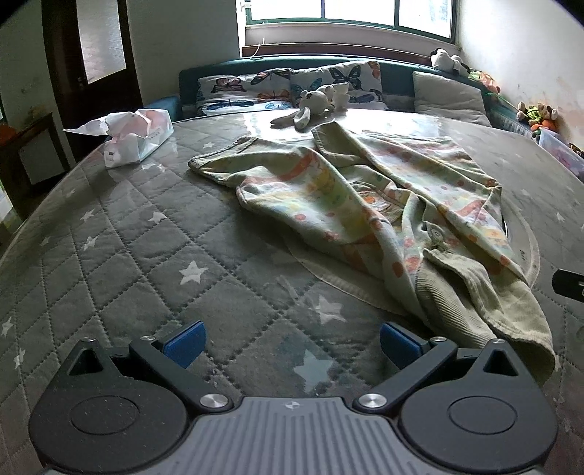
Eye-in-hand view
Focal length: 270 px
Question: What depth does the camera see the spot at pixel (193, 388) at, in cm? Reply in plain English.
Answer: It's about 6.4 cm away.

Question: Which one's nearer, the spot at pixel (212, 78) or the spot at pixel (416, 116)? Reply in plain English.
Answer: The spot at pixel (416, 116) is nearer.

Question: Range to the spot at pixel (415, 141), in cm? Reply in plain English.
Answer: Somewhere near 37.1 cm.

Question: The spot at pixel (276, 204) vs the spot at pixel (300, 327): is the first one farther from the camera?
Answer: Yes.

